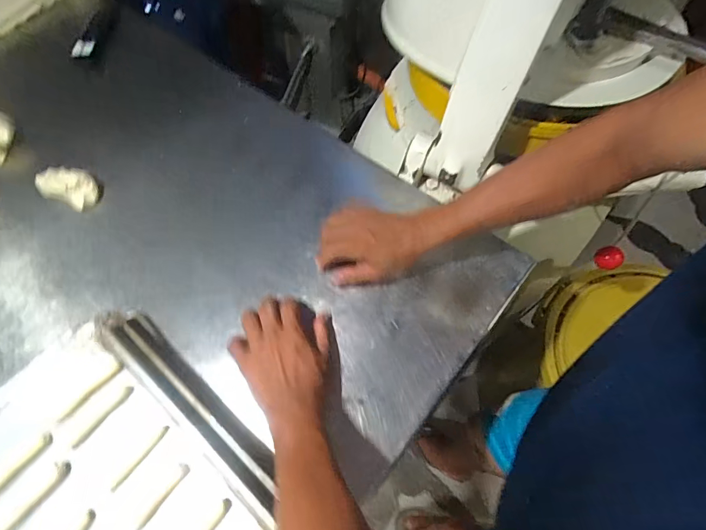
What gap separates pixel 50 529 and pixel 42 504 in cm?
2.3

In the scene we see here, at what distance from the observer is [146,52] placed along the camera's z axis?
2.286 ft

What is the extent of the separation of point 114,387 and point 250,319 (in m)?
0.152

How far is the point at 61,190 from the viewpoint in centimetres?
56.1

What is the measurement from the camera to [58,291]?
53.0cm

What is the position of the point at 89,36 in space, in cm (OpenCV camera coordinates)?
(-46.3, -40.0, 68.5)

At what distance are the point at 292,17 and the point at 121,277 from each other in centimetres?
116.2

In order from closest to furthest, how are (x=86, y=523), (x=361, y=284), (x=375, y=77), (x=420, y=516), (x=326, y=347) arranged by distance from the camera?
(x=86, y=523) < (x=326, y=347) < (x=361, y=284) < (x=420, y=516) < (x=375, y=77)

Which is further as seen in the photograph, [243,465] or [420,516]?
[420,516]

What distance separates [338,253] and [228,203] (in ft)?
0.653

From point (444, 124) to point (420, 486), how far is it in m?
0.981

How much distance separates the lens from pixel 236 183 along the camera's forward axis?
0.607m

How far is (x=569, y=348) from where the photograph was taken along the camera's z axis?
775 mm

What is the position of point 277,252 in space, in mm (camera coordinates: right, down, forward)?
(-107, -18, 566)

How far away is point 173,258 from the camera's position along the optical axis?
0.551 m

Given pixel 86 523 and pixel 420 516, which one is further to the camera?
pixel 420 516

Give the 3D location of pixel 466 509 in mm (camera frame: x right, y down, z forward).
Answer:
(294, 637, 1089)

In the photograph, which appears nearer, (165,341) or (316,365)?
(316,365)

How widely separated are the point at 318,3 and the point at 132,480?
133.4 cm

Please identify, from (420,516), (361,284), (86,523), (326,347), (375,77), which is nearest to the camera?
(86,523)

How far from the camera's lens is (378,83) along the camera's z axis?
1528 mm

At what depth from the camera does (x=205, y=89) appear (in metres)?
0.723

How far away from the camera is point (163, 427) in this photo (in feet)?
1.259
